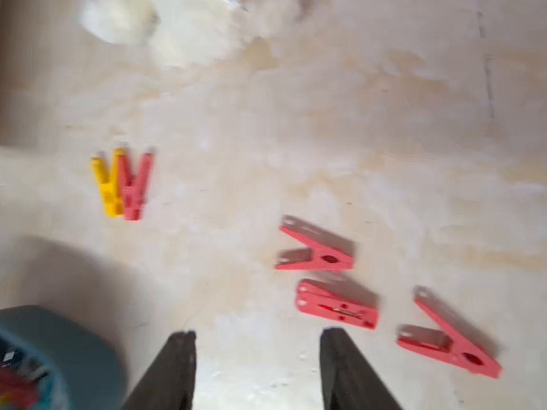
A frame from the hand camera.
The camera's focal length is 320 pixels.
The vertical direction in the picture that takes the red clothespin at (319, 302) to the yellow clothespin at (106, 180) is up.
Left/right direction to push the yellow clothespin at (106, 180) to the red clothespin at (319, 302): right.
